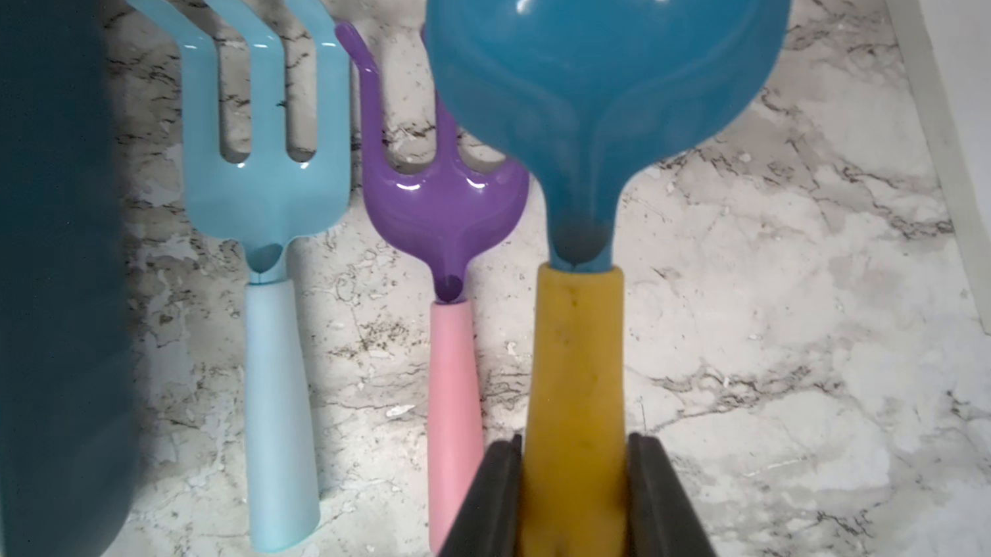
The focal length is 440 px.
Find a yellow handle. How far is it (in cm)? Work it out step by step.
Location: (574, 495)
Endpoints: (524, 440), (624, 441)
Size in the image = sqrt((624 - 524)**2 + (441 - 440)**2) = 100 px
Actual size ~ 1.7 cm
Depth = focal length * actual size / size in the image = 440 * 1.7 / 100 = 7.5 cm
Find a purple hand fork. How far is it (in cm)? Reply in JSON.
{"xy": [442, 213], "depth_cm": 19.1}
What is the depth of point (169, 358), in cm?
18.8
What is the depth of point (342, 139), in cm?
18.5
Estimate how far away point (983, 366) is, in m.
0.238
